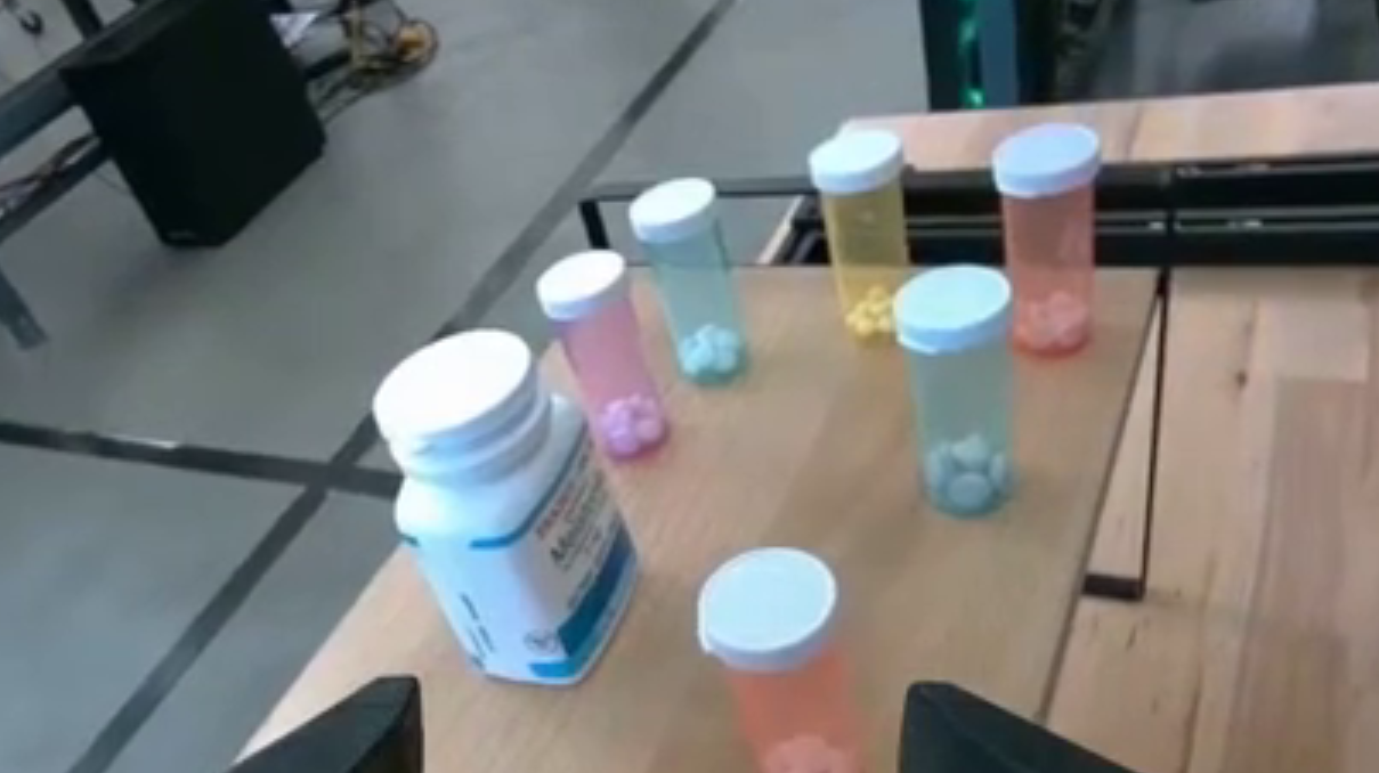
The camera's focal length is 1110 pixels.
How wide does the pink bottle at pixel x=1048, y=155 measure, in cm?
Around 2 centimetres, I'd say.
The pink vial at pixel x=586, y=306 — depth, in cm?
Maybe 32 centimetres.
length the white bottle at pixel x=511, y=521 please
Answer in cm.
around 9 centimetres
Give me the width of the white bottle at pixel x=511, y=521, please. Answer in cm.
roughly 5 centimetres
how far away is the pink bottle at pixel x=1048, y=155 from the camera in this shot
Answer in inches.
Its depth is about 12 inches.
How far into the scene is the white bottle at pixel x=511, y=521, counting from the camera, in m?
0.25 metres from the camera.
